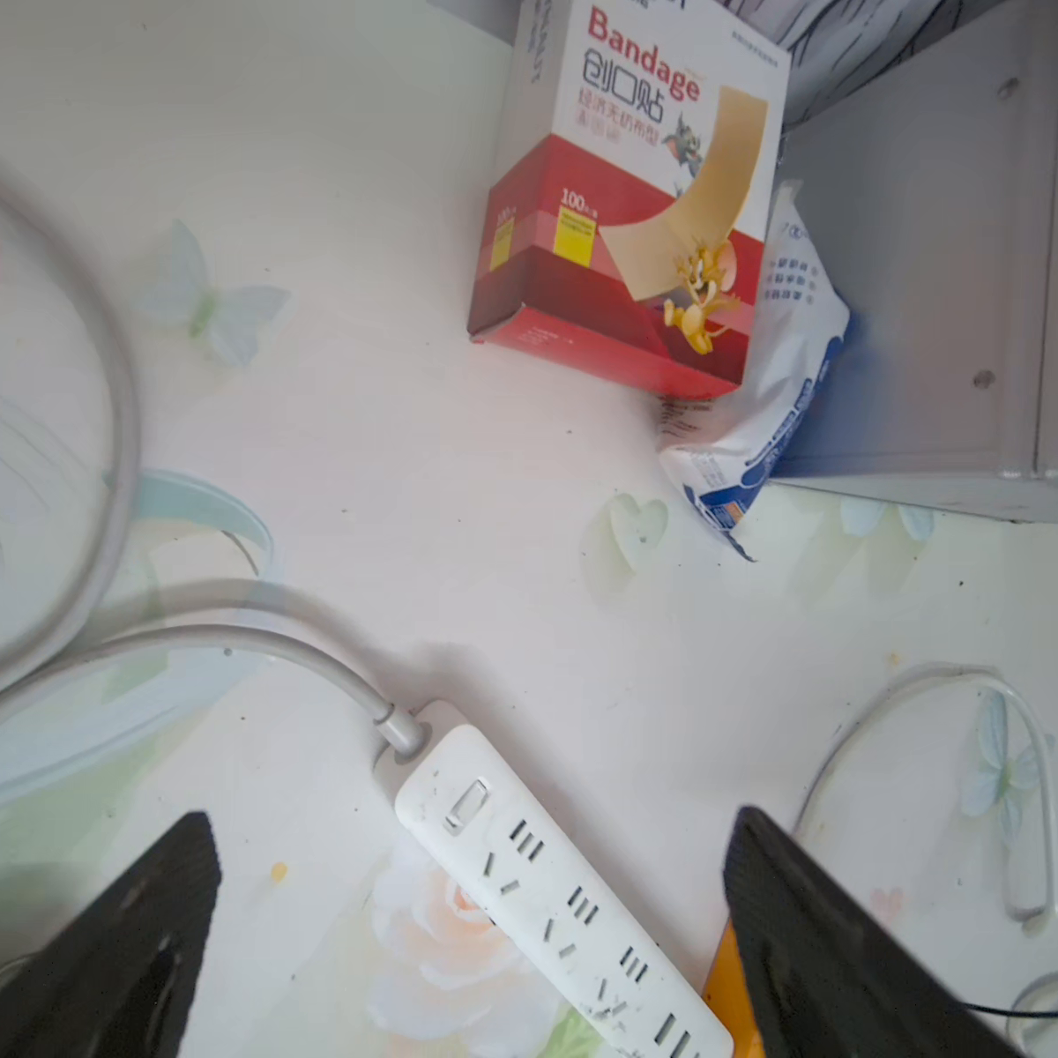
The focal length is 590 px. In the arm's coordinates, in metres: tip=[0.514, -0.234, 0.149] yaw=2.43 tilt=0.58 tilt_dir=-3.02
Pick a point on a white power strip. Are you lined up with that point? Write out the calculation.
White power strip: at (470, 809)
Going straight down, the gripper lands at: (329, 637)
Error right in the image ≈ 0.045 m
Error up in the image ≈ -0.060 m
Image right, in the arm's axes = (cos(yaw), sin(yaw)) = (cos(2.43), sin(2.43)) = (-0.757, 0.653)
Image up, in the arm's axes = (-sin(yaw), cos(yaw)) = (-0.653, -0.757)
Move = error right × image right + error up × image up = 0.045 × (-0.757, 0.653) + (-0.060) × (-0.653, -0.757) = (0.005, 0.075) m
New position = tip + move = (0.514, -0.234) + (0.005, 0.075) = (0.519, -0.159) m
Length of the move = √(0.005² + 0.075²) = 0.075 m
Lined up (within 0.02 m)? 0.075 ≥ 0.02, so no
